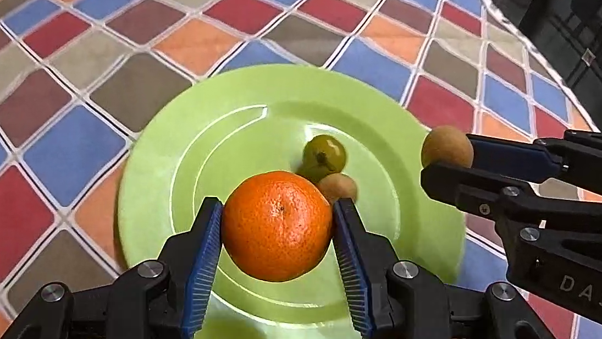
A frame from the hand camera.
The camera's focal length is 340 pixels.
From where this photo was taken, how far away is the orange at (276,217)? Give it in millimeters. Return JSON. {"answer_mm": 100}
would the orange at (276,217) be more than 60 millimeters across
Return JSON. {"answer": false}
Compute the depth of the green plate at (239,125) in camera coordinates. Give it in millimeters. Return JSON. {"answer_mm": 240}
